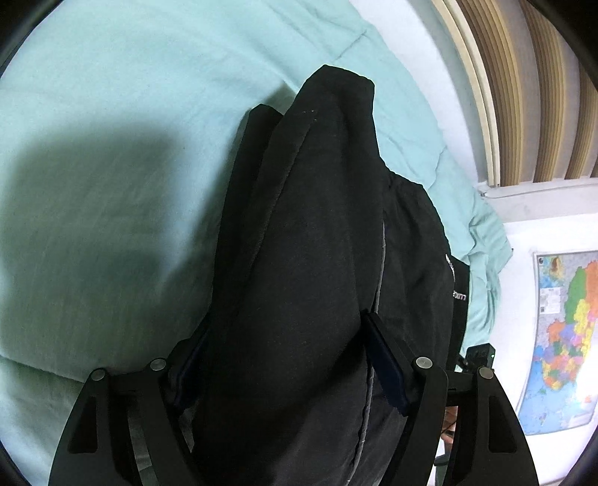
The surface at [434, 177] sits 47 centimetres from the camera.
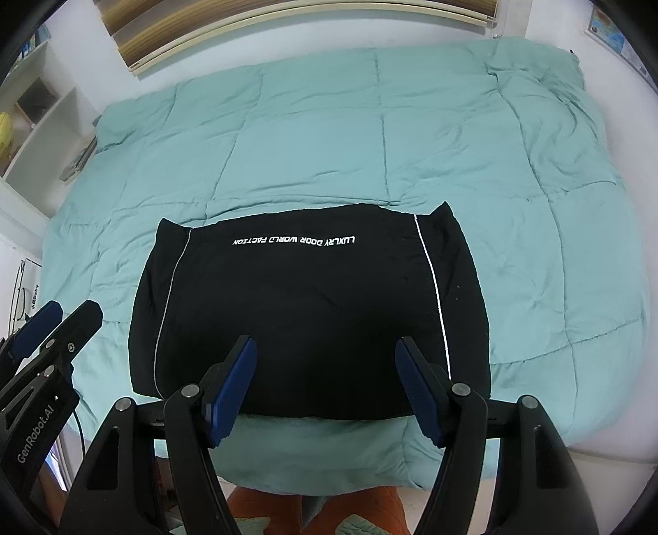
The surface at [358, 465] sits 27 centimetres from the camera.
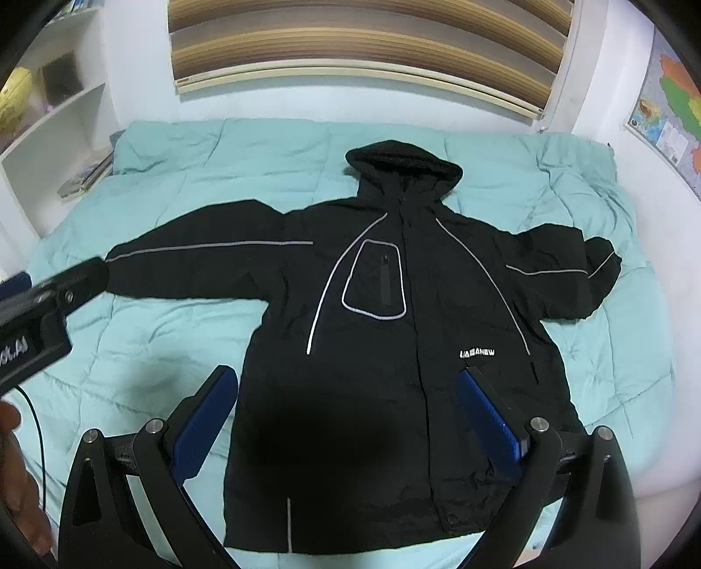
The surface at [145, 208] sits 51 centimetres from the camera.
